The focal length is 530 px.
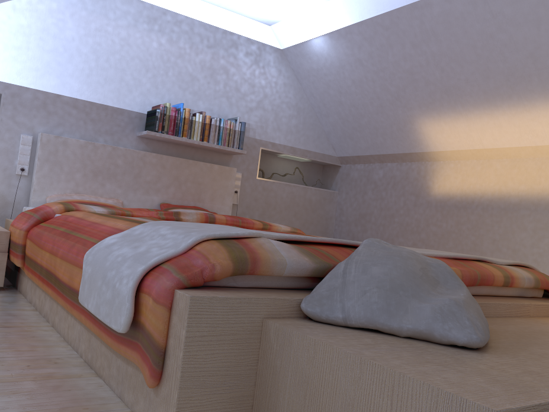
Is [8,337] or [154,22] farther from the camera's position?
[154,22]

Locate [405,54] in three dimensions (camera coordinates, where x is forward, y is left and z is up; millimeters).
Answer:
(4033, -1007, 1160)

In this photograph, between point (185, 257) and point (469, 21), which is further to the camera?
point (469, 21)

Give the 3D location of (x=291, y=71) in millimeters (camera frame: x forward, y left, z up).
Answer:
(5086, -166, 1307)

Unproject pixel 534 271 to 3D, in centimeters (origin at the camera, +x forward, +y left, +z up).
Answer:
(233, -114, -29)

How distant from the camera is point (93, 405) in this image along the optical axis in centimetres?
142

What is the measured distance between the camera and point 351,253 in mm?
1719

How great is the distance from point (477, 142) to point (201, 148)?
2.24m

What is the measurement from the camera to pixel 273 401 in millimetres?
1259

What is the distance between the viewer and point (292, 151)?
16.8ft

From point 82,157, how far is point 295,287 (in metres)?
2.84

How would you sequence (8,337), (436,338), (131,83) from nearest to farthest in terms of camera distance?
(436,338) < (8,337) < (131,83)

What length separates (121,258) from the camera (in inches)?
60.1

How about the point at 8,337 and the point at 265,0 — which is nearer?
the point at 8,337

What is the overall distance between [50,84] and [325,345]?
3442 millimetres

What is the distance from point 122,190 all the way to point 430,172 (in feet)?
8.47

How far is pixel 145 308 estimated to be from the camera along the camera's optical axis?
132 cm

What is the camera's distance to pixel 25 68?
12.3 feet

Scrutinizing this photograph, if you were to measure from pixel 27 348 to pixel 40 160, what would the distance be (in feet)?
7.19

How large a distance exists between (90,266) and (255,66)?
3547mm

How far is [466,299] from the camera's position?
139 cm

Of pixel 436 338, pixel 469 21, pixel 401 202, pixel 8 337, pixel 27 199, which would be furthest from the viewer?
pixel 401 202

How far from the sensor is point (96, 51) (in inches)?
158
